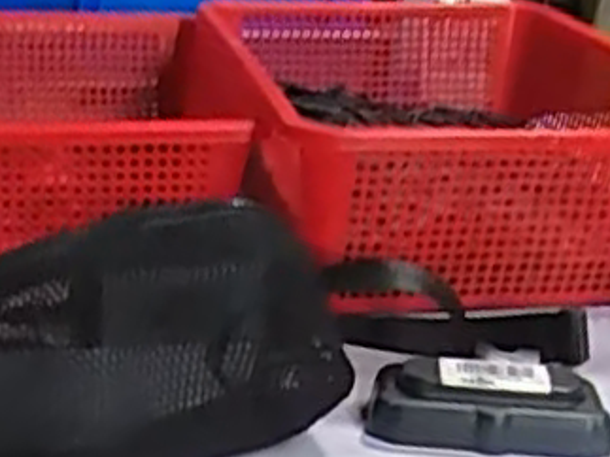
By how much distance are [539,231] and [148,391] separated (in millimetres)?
287

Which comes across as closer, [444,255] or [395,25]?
[444,255]

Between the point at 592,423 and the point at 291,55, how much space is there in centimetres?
48.2

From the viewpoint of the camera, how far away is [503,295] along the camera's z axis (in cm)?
71.2

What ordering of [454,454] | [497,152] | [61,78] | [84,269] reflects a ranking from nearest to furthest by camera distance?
[84,269], [454,454], [497,152], [61,78]

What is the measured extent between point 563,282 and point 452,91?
1.094 ft

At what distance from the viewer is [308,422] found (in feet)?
1.78

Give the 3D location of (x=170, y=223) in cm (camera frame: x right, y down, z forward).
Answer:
(-5.9, -0.2, 53.6)

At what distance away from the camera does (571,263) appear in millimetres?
716

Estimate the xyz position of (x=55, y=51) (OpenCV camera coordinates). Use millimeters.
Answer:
(-187, -132, 914)

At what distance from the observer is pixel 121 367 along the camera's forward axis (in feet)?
1.64

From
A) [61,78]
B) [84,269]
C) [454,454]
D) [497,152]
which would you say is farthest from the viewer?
[61,78]

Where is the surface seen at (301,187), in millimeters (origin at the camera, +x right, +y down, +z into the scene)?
(-2, -22, 659)

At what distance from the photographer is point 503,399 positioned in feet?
1.84

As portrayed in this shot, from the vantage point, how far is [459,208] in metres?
0.67

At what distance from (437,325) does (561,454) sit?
4.39 inches

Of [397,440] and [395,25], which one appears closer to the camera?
[397,440]

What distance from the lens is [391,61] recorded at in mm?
935

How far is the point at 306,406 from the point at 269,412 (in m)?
0.02

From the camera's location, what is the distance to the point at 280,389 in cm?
53.3

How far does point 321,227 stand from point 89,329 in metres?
0.20

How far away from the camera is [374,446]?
0.56 metres
